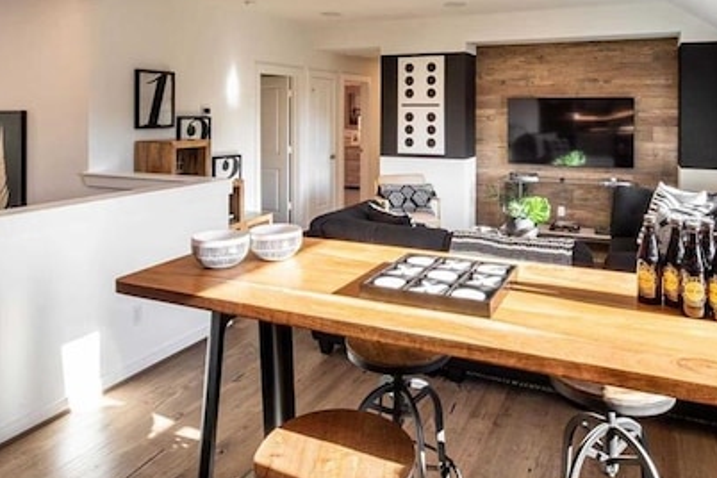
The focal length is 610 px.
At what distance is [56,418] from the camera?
3152mm

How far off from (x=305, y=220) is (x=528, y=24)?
11.7 ft

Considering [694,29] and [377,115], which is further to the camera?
[377,115]

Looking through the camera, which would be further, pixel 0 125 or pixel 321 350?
pixel 0 125

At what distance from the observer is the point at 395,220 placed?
13.5 ft

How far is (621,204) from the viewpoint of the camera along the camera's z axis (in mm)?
5670

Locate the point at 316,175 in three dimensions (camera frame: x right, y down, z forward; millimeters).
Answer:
(-551, -853, 8228)

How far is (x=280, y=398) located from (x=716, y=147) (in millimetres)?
5752

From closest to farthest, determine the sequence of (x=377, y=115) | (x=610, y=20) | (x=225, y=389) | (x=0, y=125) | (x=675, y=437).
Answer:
(x=675, y=437), (x=225, y=389), (x=0, y=125), (x=610, y=20), (x=377, y=115)

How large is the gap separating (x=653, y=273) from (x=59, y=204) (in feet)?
9.54

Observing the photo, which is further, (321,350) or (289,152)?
(289,152)

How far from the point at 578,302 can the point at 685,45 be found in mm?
5793

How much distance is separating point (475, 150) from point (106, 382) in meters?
5.53

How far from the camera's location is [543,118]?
733 centimetres

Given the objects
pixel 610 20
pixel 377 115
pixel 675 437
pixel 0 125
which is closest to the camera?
pixel 675 437

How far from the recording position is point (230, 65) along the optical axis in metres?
6.39

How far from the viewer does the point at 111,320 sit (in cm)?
351

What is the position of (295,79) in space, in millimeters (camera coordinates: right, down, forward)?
(-781, -1996, 7632)

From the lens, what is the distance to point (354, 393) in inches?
135

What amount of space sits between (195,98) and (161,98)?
0.52m

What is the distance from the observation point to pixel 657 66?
6.73 metres

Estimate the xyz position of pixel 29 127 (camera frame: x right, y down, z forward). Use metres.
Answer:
(-2.73, -0.93, 5.19)

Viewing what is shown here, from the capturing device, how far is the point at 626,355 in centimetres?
118
